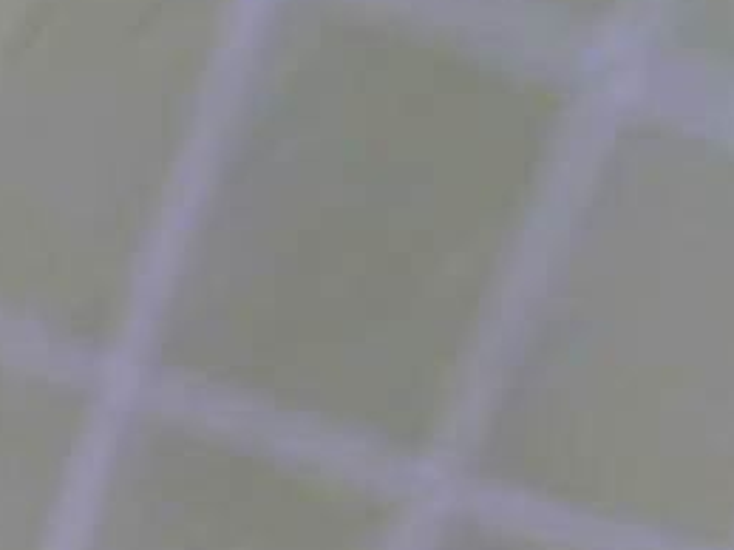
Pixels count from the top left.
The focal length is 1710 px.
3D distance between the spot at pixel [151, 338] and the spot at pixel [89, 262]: 11 millimetres
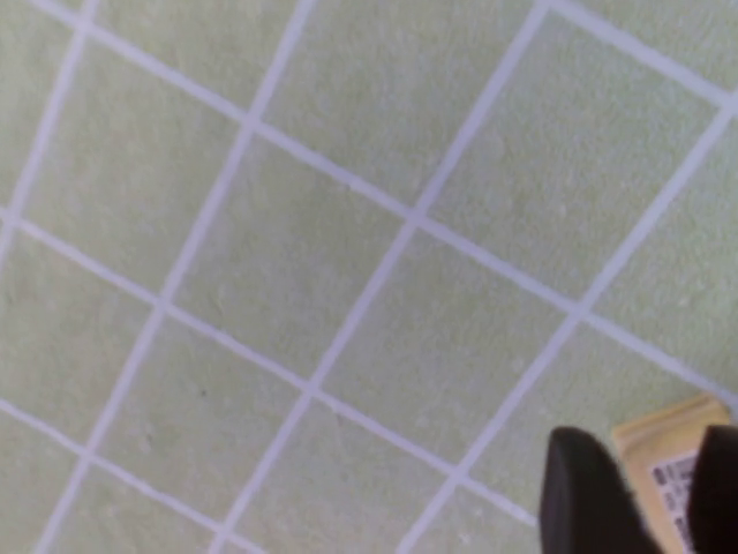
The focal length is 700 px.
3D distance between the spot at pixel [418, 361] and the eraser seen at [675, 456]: 56 millimetres
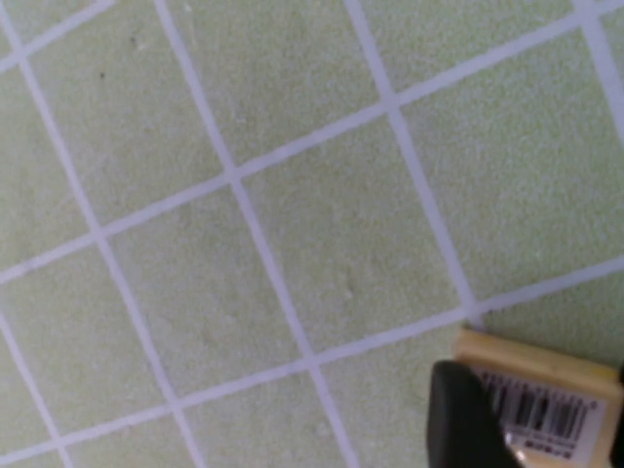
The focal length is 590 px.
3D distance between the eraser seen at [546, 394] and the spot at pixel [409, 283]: 35 millimetres
